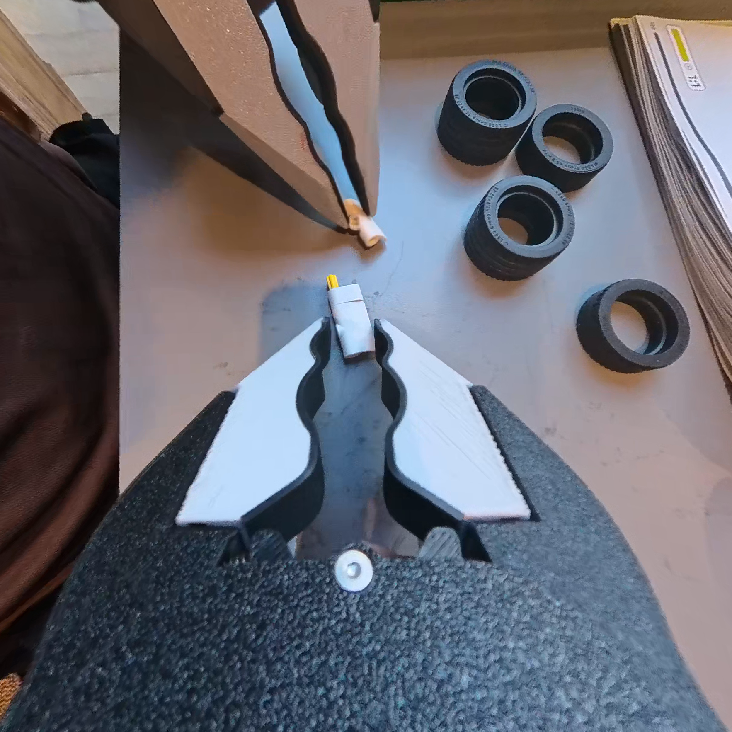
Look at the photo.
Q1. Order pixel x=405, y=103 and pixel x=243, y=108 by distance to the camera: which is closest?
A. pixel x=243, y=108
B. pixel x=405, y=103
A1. A. pixel x=243, y=108

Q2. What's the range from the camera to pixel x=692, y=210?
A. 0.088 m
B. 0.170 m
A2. B. 0.170 m

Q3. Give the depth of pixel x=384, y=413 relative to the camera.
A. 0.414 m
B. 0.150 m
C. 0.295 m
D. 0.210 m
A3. B. 0.150 m

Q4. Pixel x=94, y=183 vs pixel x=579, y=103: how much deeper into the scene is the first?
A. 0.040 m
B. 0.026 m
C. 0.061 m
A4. C. 0.061 m

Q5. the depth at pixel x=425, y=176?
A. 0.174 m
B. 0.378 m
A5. A. 0.174 m

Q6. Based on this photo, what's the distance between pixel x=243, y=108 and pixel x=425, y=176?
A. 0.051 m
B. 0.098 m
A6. B. 0.098 m

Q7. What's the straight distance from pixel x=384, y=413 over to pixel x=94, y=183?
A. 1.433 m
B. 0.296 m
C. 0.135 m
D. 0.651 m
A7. B. 0.296 m

